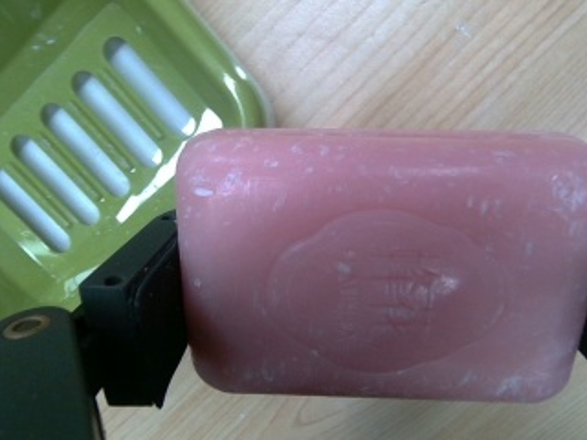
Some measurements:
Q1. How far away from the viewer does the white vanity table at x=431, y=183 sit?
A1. white vanity table not found

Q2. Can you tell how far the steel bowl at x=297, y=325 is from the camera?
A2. not in this picture

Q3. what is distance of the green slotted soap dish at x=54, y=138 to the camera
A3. 155 millimeters

